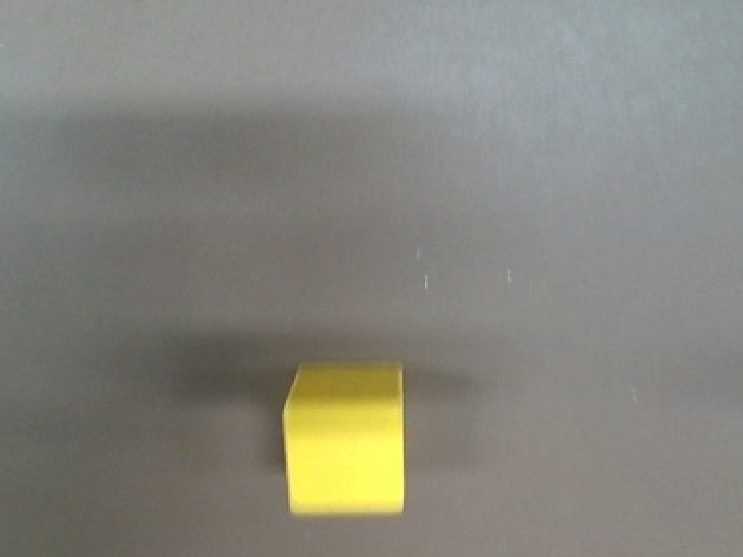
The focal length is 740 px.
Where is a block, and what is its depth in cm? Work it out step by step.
Pixel: (347, 436)
Edge pixels: (283, 440), (404, 440)
Apparent size = 404 - 283 = 121 px
Real size ~ 5.0 cm
Depth = focal length * real size / apparent size = 740 * 5.0 / 121 = 30.6 cm
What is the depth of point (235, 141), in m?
0.320
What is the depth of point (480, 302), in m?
0.340
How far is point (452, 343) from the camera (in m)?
0.346
